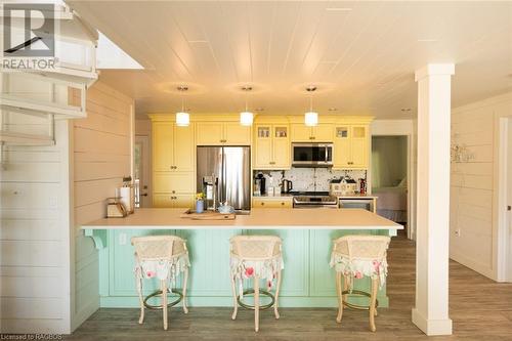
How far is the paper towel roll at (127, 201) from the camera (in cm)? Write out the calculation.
Edges: (127, 186), (128, 213)
Real size ~ 29.8 cm
Size in pixels = sqrt((128 - 127)**2 + (213 - 186)**2) = 27 px
Focal length ~ 320 px
Depth = focal length * real size / size in pixels = 320 * 29.8 / 27 = 353.2 cm
